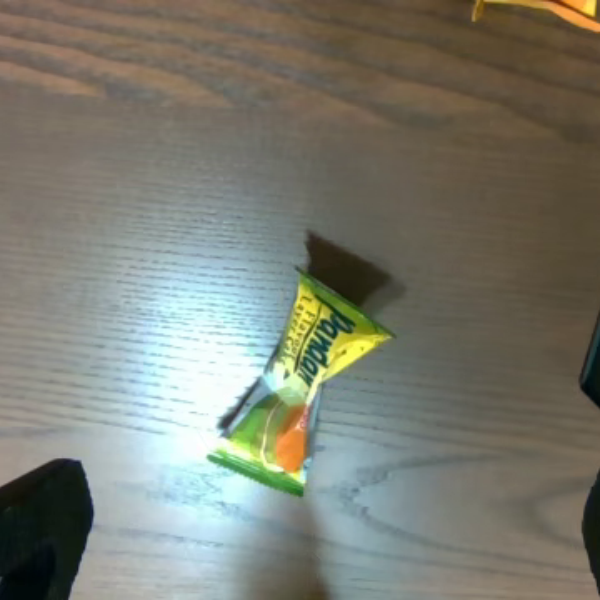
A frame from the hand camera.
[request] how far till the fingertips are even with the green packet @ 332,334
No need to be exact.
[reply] 15 cm
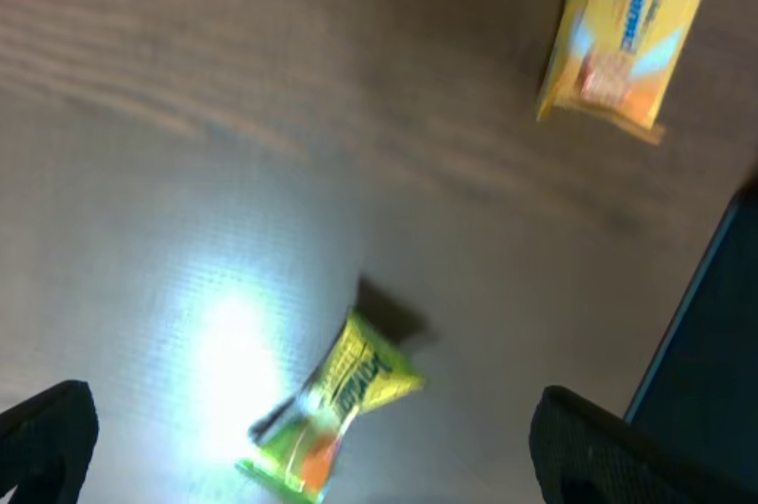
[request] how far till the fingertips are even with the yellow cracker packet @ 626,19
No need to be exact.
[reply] 16 cm
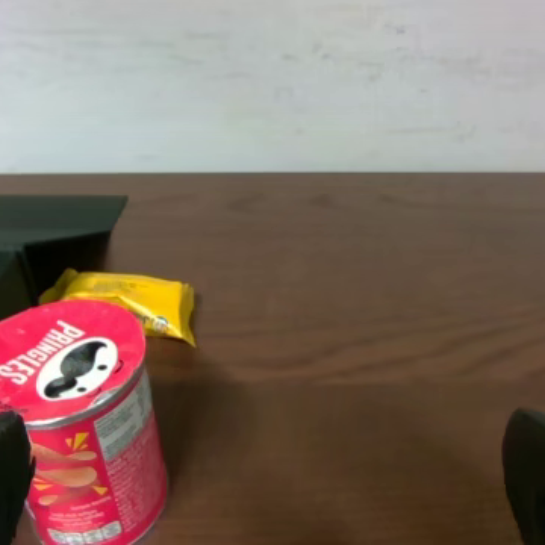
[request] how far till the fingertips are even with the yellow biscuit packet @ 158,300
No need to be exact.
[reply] 23 cm
